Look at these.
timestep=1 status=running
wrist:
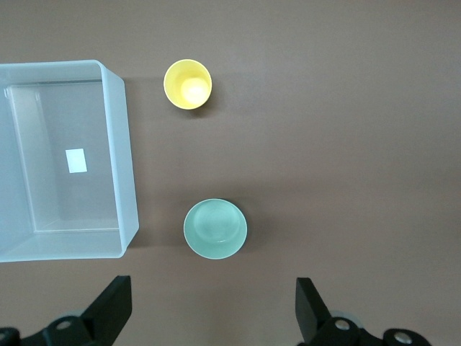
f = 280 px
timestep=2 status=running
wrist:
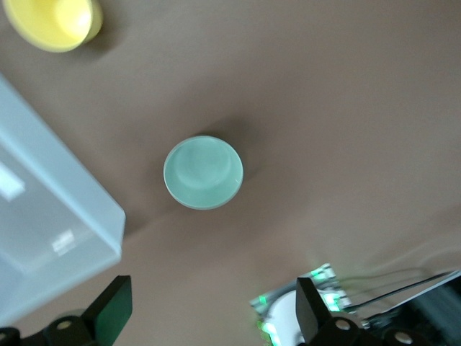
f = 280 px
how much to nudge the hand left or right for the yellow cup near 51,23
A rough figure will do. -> left 21 cm
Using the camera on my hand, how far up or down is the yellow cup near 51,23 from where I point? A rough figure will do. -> up 23 cm
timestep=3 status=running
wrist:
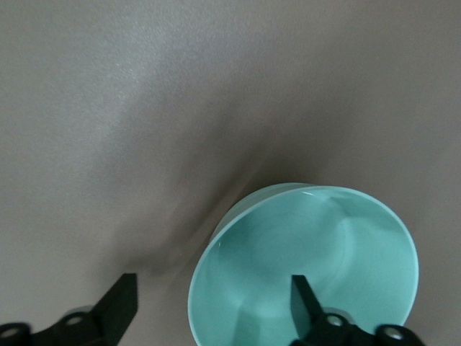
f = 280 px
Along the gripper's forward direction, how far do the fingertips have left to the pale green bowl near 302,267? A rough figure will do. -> about 3 cm
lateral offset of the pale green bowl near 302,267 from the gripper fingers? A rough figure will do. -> right 6 cm
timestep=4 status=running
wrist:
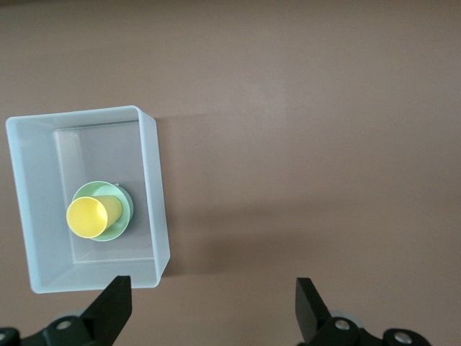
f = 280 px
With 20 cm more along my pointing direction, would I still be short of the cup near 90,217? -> yes
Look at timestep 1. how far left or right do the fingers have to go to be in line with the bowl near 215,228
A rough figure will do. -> left 3 cm
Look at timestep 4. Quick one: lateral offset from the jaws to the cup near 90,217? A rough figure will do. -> left 26 cm
